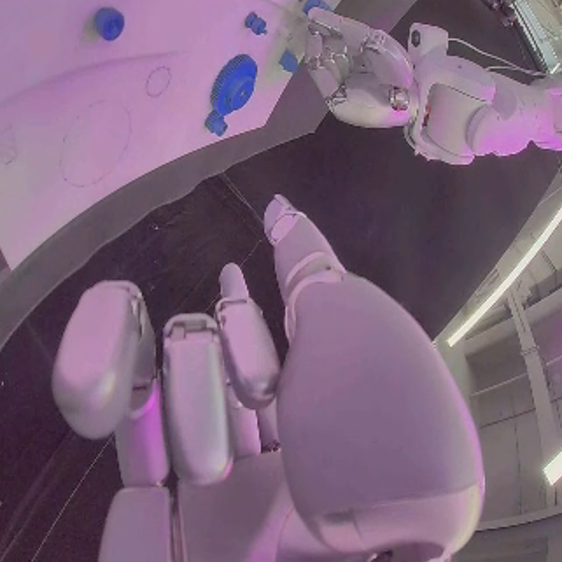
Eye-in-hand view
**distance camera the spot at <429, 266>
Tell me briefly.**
Looks like 993 millimeters.

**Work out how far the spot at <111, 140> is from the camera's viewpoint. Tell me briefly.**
I'd say 152 millimeters.

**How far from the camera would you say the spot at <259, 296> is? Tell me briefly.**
Somewhere near 866 millimeters.

